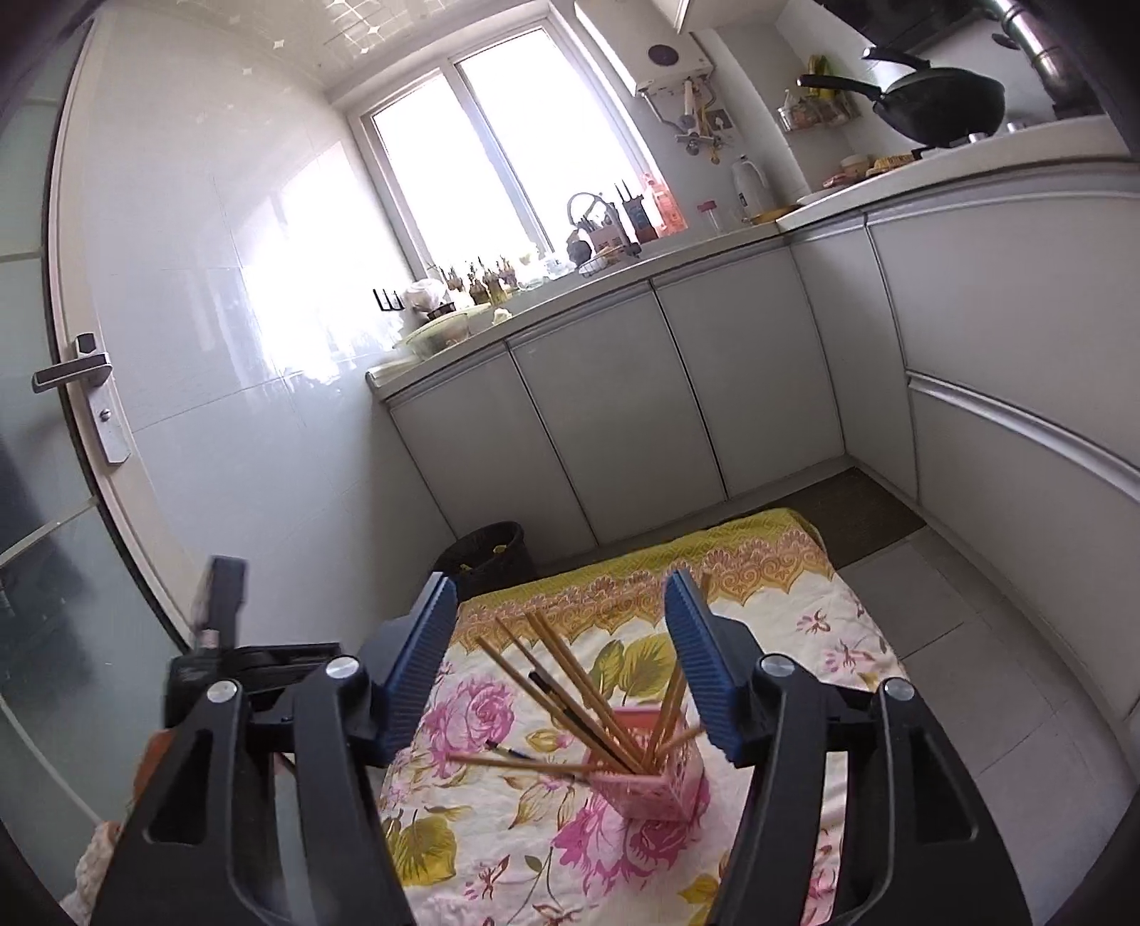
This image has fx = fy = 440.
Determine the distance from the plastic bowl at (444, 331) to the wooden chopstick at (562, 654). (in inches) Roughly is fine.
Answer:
Somewhere around 46 in.
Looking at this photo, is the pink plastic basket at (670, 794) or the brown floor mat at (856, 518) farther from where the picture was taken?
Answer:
Probably the brown floor mat.
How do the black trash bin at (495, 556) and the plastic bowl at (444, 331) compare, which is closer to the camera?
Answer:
I'd say the black trash bin.
